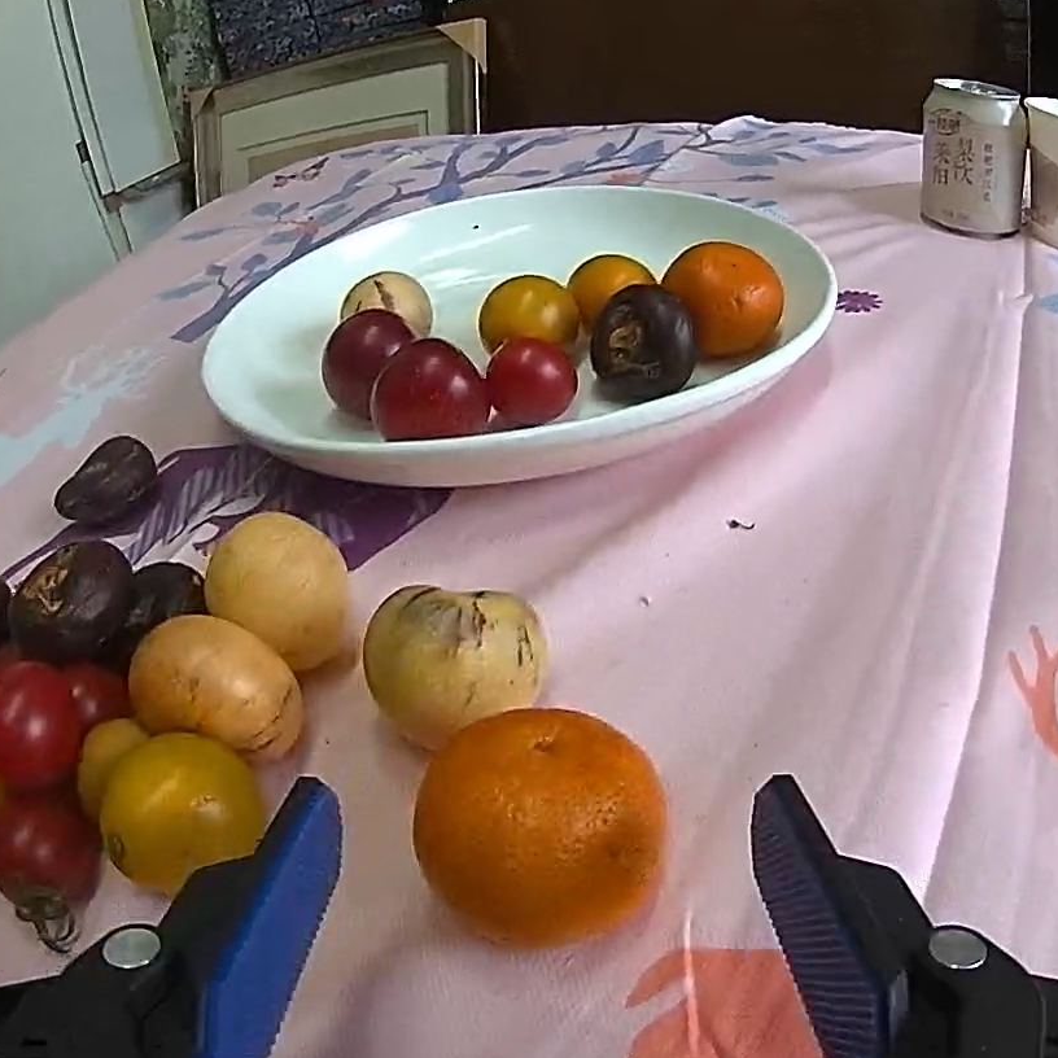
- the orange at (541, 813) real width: 1.8 inches
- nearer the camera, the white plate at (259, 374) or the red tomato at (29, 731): the red tomato
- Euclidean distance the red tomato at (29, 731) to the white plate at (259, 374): 7.9 inches
